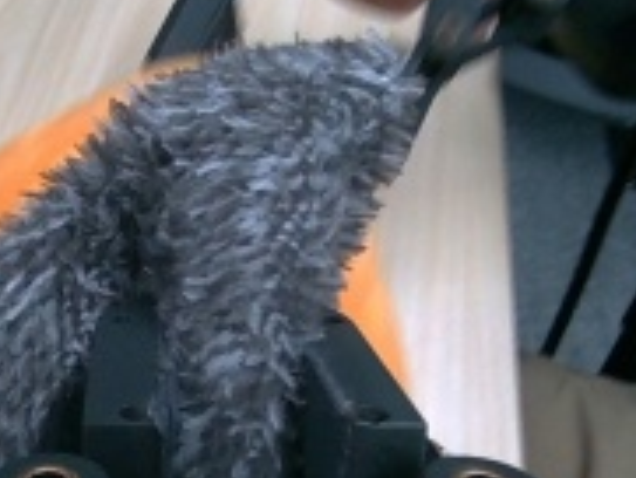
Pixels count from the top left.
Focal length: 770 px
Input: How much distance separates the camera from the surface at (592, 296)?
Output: That's 1305 millimeters.
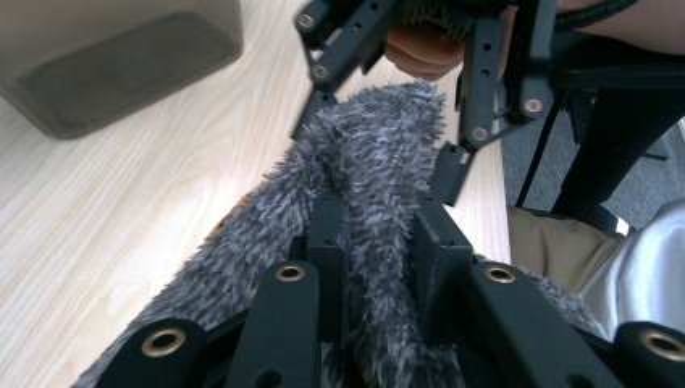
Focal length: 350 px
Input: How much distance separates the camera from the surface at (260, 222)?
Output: That's 91 millimeters.
